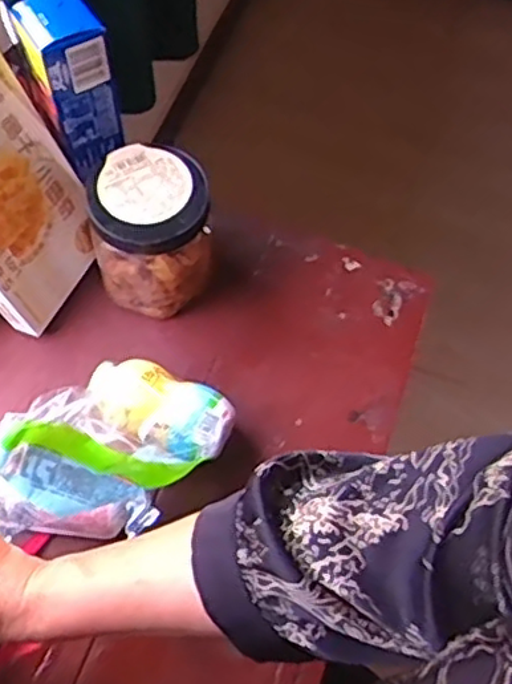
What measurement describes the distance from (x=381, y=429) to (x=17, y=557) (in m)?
0.292

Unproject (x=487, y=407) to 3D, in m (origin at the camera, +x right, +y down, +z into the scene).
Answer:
(0.502, 0.139, 1.665)

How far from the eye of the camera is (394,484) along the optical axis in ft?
1.235

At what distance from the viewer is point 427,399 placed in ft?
5.357

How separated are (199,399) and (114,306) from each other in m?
0.137

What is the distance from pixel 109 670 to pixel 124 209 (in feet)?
1.016

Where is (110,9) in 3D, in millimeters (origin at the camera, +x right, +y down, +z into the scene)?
(-159, -363, 803)

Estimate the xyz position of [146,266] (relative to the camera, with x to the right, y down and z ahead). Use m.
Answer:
(-0.083, -0.058, 0.568)

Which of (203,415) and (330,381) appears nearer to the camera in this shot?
(203,415)

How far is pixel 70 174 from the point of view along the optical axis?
58.5 centimetres

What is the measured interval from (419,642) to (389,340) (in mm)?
311

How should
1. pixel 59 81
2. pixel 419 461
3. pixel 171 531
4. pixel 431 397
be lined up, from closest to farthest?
pixel 419 461
pixel 171 531
pixel 59 81
pixel 431 397

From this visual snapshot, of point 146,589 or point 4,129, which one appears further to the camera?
point 4,129

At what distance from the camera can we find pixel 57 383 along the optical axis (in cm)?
60.4

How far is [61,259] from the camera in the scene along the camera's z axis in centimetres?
60.3

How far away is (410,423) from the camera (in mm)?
1609

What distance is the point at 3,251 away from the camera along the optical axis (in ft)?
1.793

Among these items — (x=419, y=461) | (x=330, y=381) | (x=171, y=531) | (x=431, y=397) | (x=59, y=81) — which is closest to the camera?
(x=419, y=461)

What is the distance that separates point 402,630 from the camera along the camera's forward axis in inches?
14.26

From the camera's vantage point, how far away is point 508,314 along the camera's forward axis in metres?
1.887

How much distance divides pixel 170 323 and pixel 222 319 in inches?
1.70

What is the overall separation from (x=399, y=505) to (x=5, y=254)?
1.120 ft

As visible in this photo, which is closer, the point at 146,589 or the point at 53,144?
the point at 146,589
